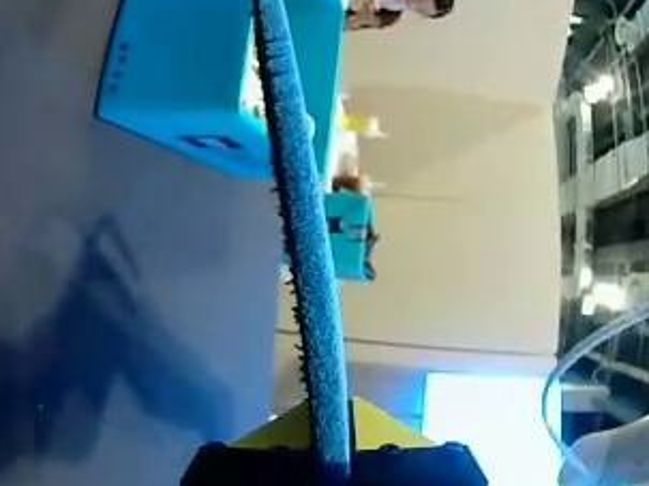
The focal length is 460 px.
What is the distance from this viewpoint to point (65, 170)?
1.056 feet

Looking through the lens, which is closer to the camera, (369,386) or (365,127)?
(365,127)

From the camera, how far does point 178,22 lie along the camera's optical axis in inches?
13.09

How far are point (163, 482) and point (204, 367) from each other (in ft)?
0.606

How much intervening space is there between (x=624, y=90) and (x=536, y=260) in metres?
4.868

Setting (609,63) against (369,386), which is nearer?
(369,386)

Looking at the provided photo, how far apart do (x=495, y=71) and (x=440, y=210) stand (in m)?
0.930

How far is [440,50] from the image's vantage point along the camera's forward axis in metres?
2.401

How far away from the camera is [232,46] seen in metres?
0.321

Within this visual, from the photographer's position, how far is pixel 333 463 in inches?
2.71

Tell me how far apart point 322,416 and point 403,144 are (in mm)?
2600

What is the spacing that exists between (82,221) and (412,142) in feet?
7.812

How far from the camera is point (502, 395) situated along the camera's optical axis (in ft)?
6.234

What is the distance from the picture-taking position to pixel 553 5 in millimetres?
1975

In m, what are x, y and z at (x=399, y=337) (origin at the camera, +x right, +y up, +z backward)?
(0.383, -0.487, -2.280)

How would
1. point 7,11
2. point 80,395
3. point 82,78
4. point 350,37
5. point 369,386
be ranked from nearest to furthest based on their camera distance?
point 7,11, point 82,78, point 80,395, point 369,386, point 350,37

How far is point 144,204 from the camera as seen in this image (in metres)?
0.449

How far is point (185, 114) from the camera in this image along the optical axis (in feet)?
1.103

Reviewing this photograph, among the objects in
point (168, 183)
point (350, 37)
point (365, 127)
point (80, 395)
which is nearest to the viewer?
point (80, 395)

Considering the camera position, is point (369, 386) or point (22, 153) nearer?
point (22, 153)

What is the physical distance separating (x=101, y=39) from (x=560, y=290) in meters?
2.379

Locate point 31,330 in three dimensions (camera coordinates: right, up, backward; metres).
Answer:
(-0.228, -0.070, -0.295)

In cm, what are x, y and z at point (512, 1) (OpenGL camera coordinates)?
(100.5, 129.2, -202.8)
